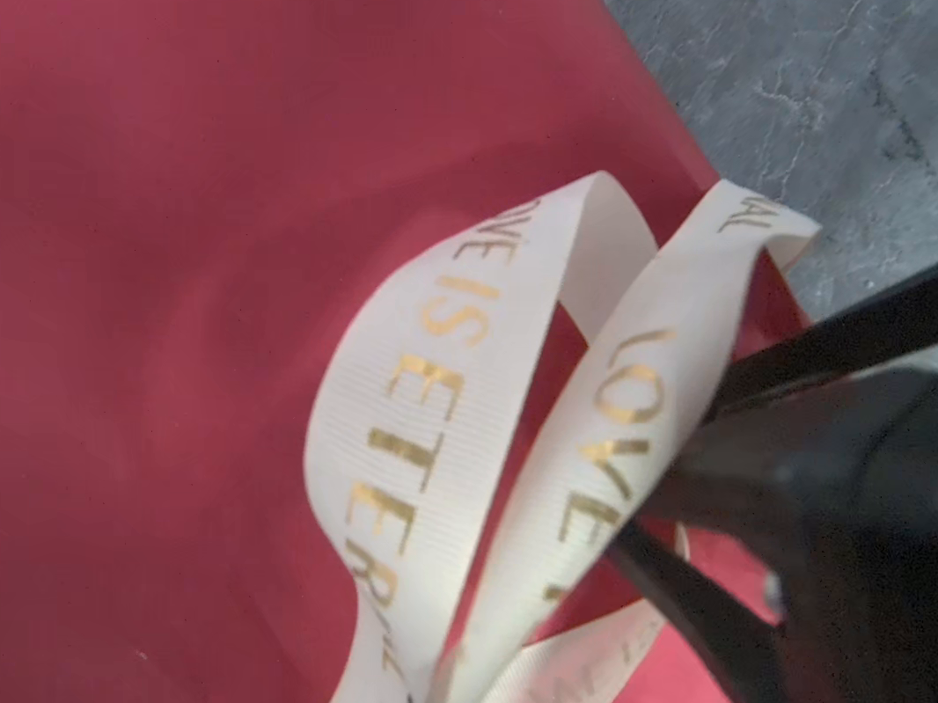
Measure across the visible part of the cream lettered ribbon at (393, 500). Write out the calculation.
Actual size ≈ 4.1 cm
Opposite edges: (307, 440), (552, 610)
Apparent size = √((552 − 307)² + (610 − 440)²) = 298 px
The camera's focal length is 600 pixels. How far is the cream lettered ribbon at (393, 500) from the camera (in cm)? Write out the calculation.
Depth = focal length × actual size ÷ apparent size = 600 × 4.1 ÷ 298 = 8.3 cm
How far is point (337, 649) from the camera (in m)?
0.144
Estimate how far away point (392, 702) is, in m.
0.090
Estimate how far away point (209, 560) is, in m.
0.147
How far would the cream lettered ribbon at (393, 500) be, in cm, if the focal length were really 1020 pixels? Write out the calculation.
Depth = focal length × actual size ÷ apparent size = 1020 × 4.1 ÷ 298 = 14.0 cm
